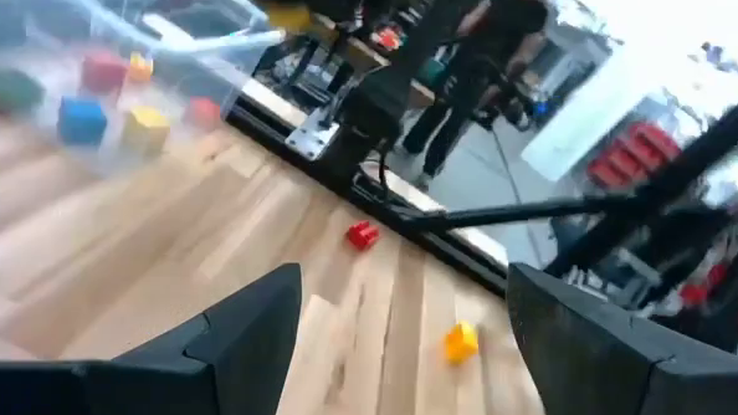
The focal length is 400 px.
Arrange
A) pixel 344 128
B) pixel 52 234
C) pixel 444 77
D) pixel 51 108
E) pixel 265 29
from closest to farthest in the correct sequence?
pixel 52 234
pixel 51 108
pixel 265 29
pixel 344 128
pixel 444 77

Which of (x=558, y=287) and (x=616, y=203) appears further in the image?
(x=616, y=203)

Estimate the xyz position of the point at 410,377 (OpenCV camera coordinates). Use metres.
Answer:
(0.042, 0.169, 0.398)

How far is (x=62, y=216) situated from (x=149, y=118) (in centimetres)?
10.6

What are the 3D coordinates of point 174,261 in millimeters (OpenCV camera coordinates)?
(-167, 47, 345)

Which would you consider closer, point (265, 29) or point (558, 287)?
point (558, 287)

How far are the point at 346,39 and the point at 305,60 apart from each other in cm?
125.5

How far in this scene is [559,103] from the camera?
4.867 meters

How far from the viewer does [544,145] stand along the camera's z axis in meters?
5.026

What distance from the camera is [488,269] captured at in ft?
2.118

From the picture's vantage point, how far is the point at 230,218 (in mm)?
424

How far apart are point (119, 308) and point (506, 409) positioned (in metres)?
0.395

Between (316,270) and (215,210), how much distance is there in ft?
0.402

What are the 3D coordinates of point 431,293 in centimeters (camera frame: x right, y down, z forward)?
(8.3, 11.4, 52.8)

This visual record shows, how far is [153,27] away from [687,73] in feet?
17.583

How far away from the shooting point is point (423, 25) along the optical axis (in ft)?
1.717

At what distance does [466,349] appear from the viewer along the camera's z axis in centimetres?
44.1

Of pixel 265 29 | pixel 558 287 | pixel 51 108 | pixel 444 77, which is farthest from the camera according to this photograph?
pixel 444 77

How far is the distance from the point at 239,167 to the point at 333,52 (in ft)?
3.753

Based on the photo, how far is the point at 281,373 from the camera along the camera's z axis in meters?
0.089

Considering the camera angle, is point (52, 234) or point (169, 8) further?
point (169, 8)

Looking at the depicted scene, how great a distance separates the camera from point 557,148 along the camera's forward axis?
4.948 m

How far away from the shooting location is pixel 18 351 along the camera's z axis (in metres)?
0.238
